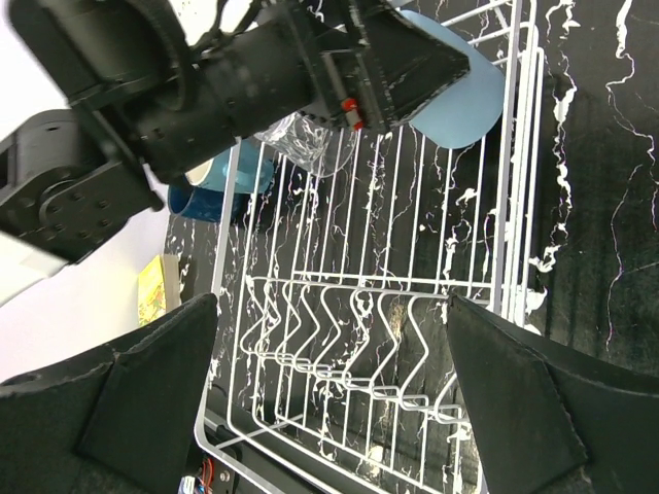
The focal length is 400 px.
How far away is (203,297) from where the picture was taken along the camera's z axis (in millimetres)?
138

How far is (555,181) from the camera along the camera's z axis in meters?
0.316

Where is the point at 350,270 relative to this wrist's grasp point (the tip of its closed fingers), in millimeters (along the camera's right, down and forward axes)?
(21, 2, 304)

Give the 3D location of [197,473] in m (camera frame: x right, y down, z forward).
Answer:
(-0.200, 0.326, 0.585)

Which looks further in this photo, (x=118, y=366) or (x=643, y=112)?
(x=643, y=112)

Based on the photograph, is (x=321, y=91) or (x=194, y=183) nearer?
(x=321, y=91)

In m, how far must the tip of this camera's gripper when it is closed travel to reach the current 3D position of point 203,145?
0.142

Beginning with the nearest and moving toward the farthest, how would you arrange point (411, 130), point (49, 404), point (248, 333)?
point (49, 404)
point (411, 130)
point (248, 333)

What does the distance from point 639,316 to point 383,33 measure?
247 mm

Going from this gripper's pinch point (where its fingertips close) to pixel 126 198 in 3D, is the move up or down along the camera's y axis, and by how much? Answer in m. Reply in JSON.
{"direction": "up", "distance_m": 0.050}

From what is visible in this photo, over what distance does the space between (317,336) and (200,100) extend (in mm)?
316

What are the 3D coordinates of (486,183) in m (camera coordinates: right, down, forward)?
(0.135, -0.060, 0.356)

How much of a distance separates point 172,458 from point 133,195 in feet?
0.541

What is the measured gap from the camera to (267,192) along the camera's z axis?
0.591 m

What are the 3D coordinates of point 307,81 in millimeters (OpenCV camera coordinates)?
(-16, -103, 244)

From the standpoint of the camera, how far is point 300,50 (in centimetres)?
23.1

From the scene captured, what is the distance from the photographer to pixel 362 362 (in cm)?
42.3

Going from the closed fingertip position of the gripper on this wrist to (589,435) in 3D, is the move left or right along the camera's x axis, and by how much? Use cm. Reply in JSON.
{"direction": "right", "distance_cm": 4.3}

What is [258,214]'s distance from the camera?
1.954 feet

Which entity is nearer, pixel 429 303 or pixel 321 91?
pixel 321 91

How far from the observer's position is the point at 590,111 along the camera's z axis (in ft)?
1.004

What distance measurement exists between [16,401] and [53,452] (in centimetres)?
1.3

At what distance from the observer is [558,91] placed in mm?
325

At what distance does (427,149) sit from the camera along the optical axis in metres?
0.405

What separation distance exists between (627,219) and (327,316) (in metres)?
0.300

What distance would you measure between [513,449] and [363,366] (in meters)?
0.336

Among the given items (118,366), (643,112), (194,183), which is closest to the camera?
(118,366)
